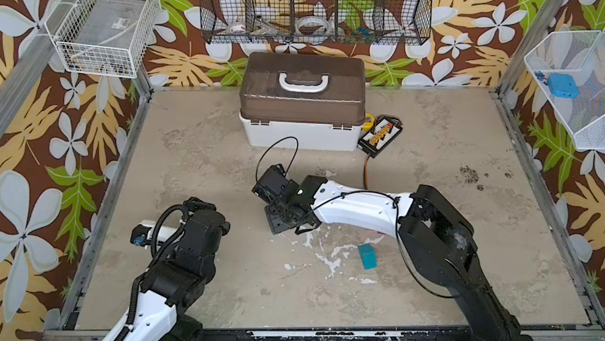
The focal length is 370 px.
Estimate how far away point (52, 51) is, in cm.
75.9
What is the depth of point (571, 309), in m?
0.818
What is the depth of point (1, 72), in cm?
66.8
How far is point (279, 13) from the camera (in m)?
1.019
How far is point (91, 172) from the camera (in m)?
0.970
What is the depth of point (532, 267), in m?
0.877
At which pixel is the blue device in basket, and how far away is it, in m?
(561, 85), 0.874 m
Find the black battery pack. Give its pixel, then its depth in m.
(386, 129), 1.107 m
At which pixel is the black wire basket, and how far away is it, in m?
(250, 1), 0.980 m
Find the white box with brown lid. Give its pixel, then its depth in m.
(287, 100), 0.908 m
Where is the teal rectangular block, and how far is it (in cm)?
(368, 255), 87.8 cm
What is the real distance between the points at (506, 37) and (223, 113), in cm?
88.6
